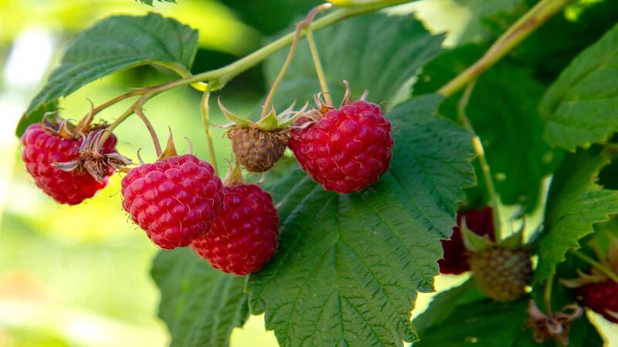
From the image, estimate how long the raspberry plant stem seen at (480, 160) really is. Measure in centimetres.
3.7 centimetres

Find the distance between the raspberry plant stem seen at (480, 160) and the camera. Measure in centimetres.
30.7 centimetres

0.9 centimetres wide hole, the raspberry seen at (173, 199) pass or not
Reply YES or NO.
NO

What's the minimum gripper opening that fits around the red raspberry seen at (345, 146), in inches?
0.8 inches

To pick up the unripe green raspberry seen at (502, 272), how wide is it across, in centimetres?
1.4 centimetres

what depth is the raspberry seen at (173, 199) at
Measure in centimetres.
23.8 centimetres

